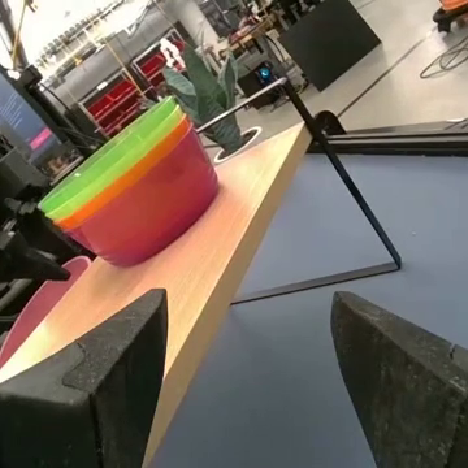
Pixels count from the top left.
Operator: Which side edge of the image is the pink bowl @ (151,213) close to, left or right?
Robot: left
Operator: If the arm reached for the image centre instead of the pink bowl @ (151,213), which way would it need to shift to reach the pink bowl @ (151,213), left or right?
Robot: left
